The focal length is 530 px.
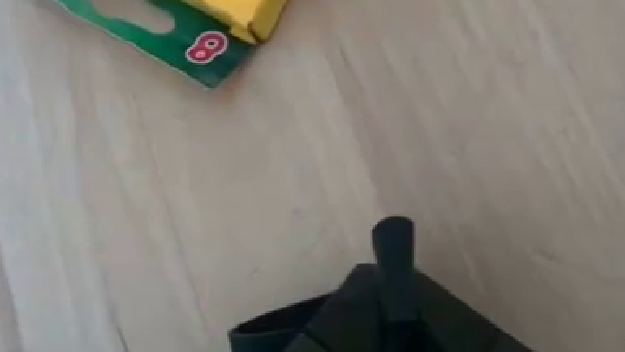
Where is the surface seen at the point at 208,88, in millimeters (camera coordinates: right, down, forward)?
(-24, -20, 127)

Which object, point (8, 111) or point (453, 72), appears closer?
point (453, 72)

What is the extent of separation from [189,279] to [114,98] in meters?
0.048

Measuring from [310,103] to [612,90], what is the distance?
0.063 metres

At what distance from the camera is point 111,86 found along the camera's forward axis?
133 mm

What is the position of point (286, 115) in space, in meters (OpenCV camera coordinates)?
(-0.006, -0.013, 0.121)

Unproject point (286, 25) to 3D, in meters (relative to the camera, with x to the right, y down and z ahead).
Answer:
(-0.006, -0.035, 0.124)

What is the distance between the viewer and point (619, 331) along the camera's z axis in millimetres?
98

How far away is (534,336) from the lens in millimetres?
102

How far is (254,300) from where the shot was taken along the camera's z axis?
0.117 meters

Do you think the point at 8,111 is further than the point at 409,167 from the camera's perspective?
Yes

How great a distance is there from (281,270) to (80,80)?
0.070 metres

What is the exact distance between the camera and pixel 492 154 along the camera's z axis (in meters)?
0.109

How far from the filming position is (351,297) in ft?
0.284

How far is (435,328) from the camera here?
0.075 meters

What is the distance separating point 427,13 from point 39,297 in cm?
11.3

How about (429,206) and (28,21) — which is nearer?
(429,206)

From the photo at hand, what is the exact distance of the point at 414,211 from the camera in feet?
0.364

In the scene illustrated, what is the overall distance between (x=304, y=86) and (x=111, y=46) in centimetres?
5.1

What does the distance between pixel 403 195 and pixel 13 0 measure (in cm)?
11.4

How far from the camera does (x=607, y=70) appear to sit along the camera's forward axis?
0.106 meters
